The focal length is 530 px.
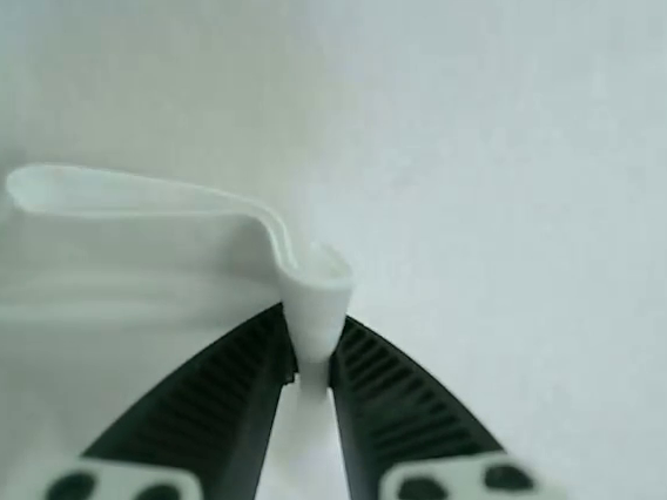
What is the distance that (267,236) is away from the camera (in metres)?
0.140

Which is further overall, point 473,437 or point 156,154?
point 156,154

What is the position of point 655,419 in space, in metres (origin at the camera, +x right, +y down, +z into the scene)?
(0.114, 0.060, 0.188)

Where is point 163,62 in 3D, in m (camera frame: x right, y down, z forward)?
(-0.049, -0.054, 0.152)

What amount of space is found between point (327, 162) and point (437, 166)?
0.112ft

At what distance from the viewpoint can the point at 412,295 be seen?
173 mm

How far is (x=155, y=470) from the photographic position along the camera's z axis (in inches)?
2.82

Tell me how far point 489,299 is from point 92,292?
120 millimetres

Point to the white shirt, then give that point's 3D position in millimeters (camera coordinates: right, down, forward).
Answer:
(127, 195), at (-55, -15, 141)

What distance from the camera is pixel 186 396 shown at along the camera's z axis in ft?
0.297

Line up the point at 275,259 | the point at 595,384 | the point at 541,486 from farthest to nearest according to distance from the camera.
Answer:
the point at 595,384 > the point at 275,259 > the point at 541,486

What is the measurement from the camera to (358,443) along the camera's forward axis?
0.269 ft

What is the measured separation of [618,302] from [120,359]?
0.158m

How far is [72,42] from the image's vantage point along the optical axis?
14.9 cm

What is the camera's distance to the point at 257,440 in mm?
95

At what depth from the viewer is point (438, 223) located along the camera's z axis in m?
0.167

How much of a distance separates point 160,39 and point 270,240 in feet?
0.218

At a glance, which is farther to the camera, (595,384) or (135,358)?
(595,384)
